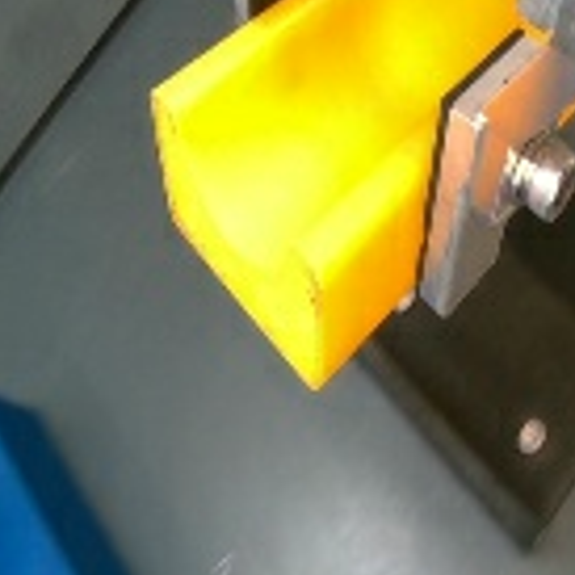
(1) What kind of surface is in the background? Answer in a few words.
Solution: A smooth grey surface
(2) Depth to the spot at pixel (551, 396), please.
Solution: I'd estimate 28.4 centimetres.
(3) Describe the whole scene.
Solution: A bright yellow block with a curved channel along its top sits against a silver-coloured bracket with a shiny bolt. Below the bracket is a dark plate with a round fastener, and a blue object shows at the lower left. Everything is seen against a smooth grey surface.
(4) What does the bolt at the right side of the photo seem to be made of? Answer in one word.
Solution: Metal
